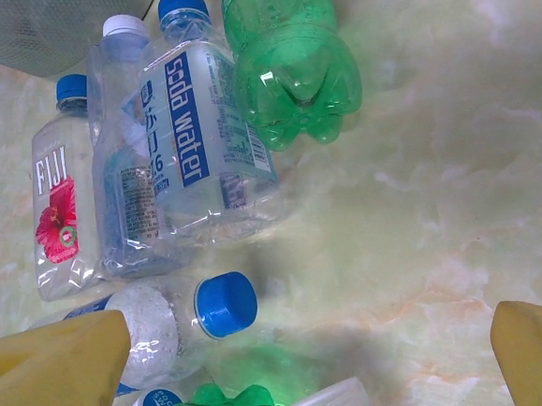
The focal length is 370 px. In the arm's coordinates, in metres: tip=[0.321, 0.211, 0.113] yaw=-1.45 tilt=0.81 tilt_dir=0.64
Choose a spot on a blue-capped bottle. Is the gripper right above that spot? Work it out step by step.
Blue-capped bottle: pixel (193, 317)
Where the gripper would land: (401, 298)
Error right in the picture ≈ -0.098 m
Error up in the picture ≈ -0.008 m
Picture right, in the arm's axes = (cos(yaw), sin(yaw)) = (cos(-1.45), sin(-1.45)) = (0.121, -0.993)
Picture up, in the arm's axes = (-sin(yaw), cos(yaw)) = (0.993, 0.121)
Move = error right × picture right + error up × picture up = -0.098 × (0.121, -0.993) + (-0.008) × (0.993, 0.121) = (-0.020, 0.096) m
Goal = tip + move = (0.321, 0.211) + (-0.020, 0.096) = (0.301, 0.307) m
Distance to move = √((-0.020)² + 0.096²) = 0.098 m
Lined up (within 0.02 m)? 0.098 ≥ 0.02, so no
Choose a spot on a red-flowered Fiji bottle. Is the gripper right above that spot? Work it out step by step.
Red-flowered Fiji bottle: pixel (62, 199)
Where the gripper would land: (401, 298)
Error right in the picture ≈ -0.193 m
Error up in the picture ≈ 0.060 m
Picture right, in the arm's axes = (cos(yaw), sin(yaw)) = (cos(-1.45), sin(-1.45)) = (0.121, -0.993)
Picture up, in the arm's axes = (-sin(yaw), cos(yaw)) = (0.993, 0.121)
Move = error right × picture right + error up × picture up = -0.193 × (0.121, -0.993) + 0.060 × (0.993, 0.121) = (0.036, 0.199) m
Goal = tip + move = (0.321, 0.211) + (0.036, 0.199) = (0.357, 0.410) m
Distance to move = √(0.036² + 0.199²) = 0.202 m
Lined up (within 0.02 m)? 0.202 ≥ 0.02, so no
